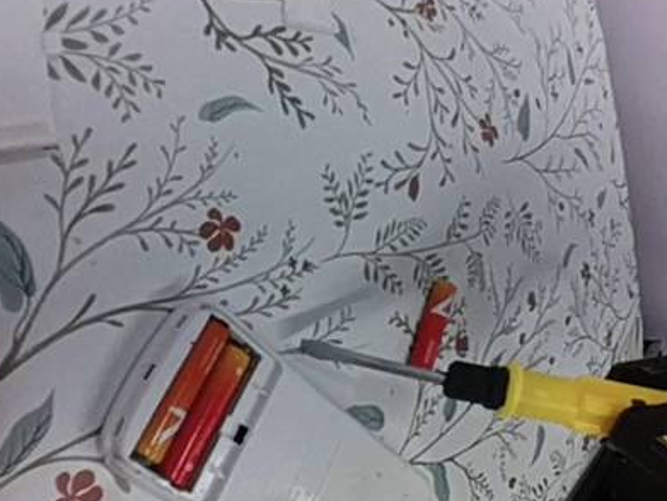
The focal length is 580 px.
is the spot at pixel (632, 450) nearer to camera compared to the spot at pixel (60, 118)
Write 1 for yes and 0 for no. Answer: 0
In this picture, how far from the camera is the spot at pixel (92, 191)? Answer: About 14.7 centimeters.
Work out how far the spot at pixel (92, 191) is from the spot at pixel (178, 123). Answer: About 3.5 centimeters.
